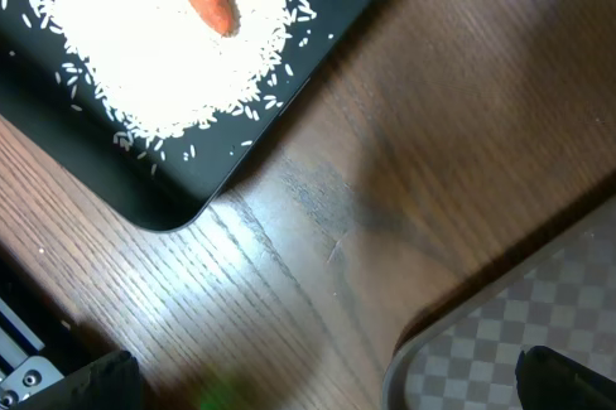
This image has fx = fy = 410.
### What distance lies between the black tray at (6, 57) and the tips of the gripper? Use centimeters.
24.5 cm from the fingertips.

